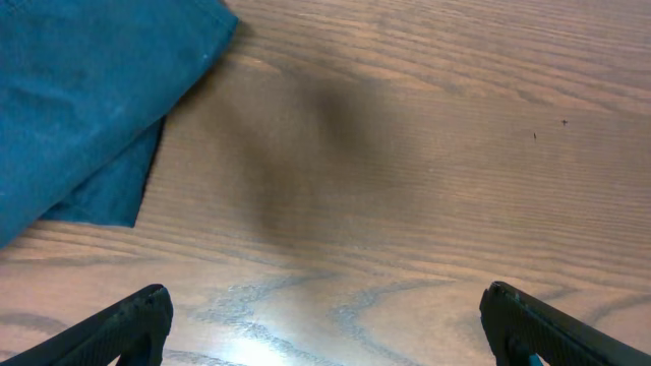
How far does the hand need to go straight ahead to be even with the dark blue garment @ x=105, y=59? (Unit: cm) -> 17.3 centimetres
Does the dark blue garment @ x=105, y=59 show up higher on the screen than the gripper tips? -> Yes
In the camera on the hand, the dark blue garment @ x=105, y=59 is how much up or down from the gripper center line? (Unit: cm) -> Up: 5.0 centimetres
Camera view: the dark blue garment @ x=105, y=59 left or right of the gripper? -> Left
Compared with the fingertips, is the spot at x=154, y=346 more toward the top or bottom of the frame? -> Bottom
